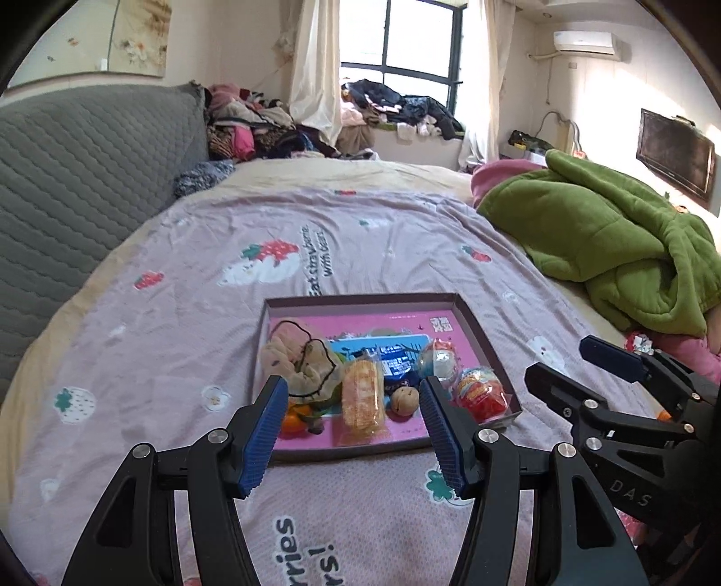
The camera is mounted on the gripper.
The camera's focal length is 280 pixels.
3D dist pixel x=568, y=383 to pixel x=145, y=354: 46 centimetres
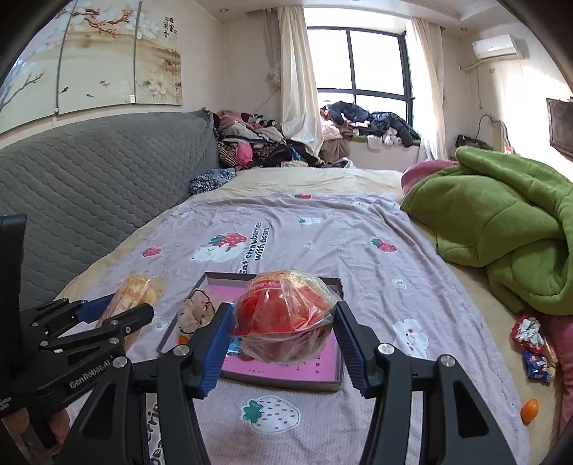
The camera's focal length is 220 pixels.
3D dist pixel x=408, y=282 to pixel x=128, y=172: 116 centimetres
